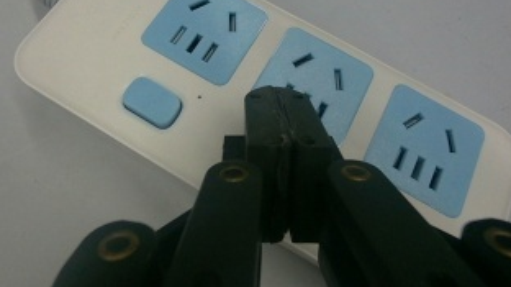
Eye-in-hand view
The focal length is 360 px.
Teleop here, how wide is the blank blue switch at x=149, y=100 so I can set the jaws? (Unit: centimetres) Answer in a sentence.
A gripper closing on the blank blue switch at x=149, y=100 needs an opening of about 1.1 cm.
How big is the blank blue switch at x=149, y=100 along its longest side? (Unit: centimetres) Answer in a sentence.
Measured end to end, the blank blue switch at x=149, y=100 is approximately 1.9 cm.
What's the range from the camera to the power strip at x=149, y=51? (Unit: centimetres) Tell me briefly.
The power strip at x=149, y=51 sits 12.0 cm from the camera.
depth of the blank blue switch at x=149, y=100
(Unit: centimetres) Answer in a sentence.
The depth of the blank blue switch at x=149, y=100 is 11.3 cm.
